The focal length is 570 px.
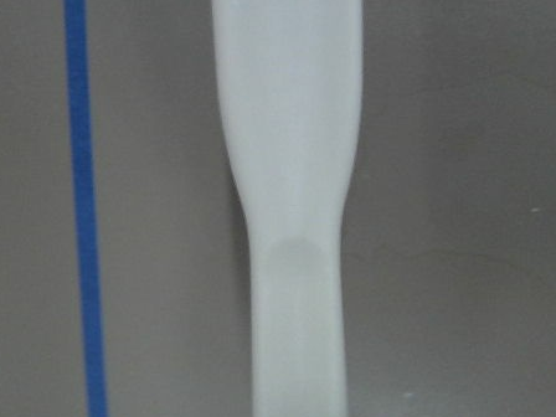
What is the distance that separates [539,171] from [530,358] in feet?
0.269

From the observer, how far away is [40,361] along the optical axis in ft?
0.909

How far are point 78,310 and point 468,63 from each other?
20.8 centimetres

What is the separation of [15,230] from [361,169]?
0.540 ft

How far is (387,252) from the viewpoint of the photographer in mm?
257

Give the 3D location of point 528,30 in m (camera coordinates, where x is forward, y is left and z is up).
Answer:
(0.239, -0.103, 0.073)

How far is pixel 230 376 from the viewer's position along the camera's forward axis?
0.887 ft

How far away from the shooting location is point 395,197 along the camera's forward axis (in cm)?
25.3

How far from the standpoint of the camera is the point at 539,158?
0.808 ft

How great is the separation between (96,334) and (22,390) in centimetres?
4.9

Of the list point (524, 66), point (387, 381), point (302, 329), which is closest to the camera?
point (302, 329)

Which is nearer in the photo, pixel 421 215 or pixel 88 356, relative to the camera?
pixel 421 215

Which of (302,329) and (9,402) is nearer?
(302,329)

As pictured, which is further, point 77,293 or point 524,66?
point 77,293

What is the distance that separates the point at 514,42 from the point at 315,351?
0.169m

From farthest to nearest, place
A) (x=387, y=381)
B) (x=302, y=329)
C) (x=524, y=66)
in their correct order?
(x=387, y=381)
(x=524, y=66)
(x=302, y=329)

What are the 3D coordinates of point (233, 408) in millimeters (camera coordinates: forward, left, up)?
(272, 21, -94)

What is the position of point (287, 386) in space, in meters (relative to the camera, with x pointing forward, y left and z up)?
(0.140, -0.002, -0.043)

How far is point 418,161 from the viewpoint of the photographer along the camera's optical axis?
250 millimetres

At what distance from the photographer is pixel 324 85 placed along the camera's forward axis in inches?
5.50

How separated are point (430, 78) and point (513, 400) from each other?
14.7cm

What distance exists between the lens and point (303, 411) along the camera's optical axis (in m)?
0.139

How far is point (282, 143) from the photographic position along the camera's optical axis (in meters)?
0.138
